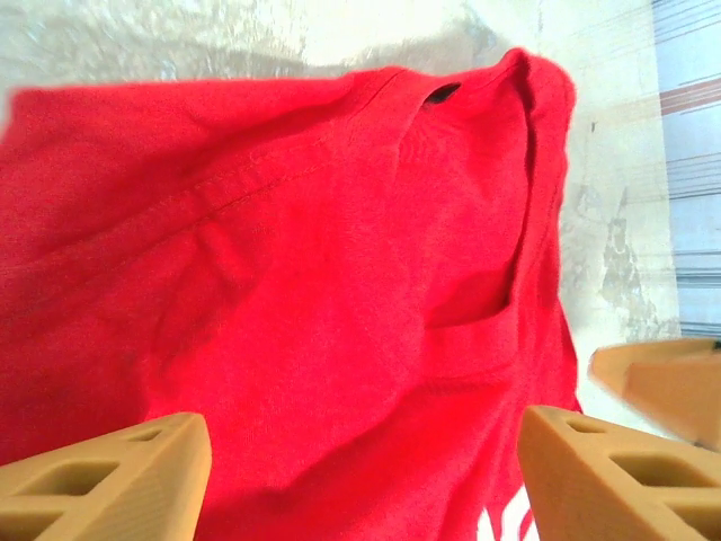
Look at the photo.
How far is the red cloth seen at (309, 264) from the fingertips, broken down into sideways, up-down and forward-back? Write numbers in words.
left by one inch, then up by one inch, then forward by two inches

